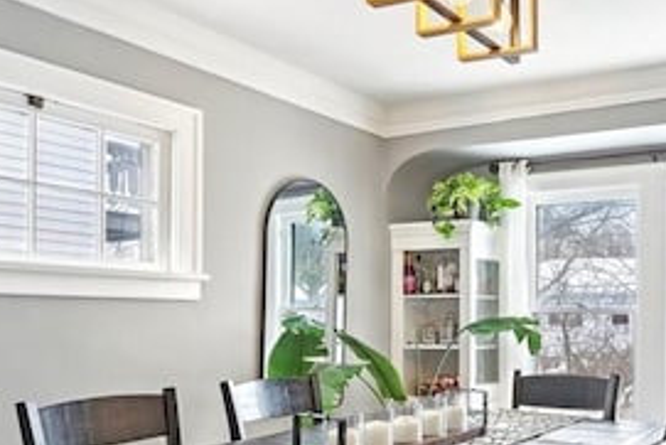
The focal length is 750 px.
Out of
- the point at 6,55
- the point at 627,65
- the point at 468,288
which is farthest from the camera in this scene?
the point at 468,288

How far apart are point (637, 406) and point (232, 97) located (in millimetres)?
2688

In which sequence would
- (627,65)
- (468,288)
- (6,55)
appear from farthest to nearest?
1. (468,288)
2. (627,65)
3. (6,55)

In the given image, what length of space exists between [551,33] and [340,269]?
5.64 feet

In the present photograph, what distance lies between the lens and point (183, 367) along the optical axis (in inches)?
135

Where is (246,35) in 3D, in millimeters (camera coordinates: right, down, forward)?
(-334, -800, 3672)

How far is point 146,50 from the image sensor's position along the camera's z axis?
3488 mm

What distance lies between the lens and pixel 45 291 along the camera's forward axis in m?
3.02

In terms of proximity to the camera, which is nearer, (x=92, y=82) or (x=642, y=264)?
(x=92, y=82)

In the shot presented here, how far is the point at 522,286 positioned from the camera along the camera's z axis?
14.5 feet

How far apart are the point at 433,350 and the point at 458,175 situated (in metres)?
1.07

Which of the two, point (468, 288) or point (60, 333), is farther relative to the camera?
point (468, 288)

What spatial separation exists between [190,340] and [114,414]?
48.8 inches

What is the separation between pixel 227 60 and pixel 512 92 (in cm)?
146

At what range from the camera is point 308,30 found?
3561 mm

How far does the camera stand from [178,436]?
7.57 ft

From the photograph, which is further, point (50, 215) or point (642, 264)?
point (642, 264)

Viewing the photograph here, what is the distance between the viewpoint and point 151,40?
349 cm

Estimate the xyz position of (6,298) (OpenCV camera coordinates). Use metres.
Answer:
(-1.09, 0.29, 2.94)

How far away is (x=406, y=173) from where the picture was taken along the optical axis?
4.69 meters

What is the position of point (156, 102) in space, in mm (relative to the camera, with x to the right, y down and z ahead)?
(-682, -468, 3471)

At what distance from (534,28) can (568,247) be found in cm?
235

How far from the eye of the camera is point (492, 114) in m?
4.20
